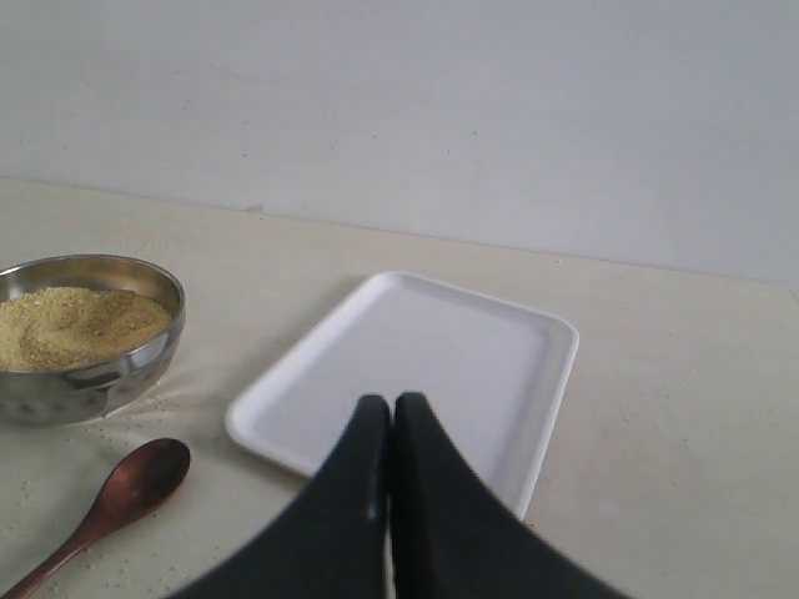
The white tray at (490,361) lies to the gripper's right.
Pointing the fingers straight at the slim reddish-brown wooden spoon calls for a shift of 13.6 cm to the left and 15.7 cm down.
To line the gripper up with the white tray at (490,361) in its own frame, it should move 7.9 cm to the right and 16.5 cm down.
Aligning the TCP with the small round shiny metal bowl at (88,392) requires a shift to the left.
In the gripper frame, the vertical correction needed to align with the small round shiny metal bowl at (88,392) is 11.5 cm down.
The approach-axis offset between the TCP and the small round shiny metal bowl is 20.8 cm.
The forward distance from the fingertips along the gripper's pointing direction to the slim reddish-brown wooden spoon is 19.1 cm.
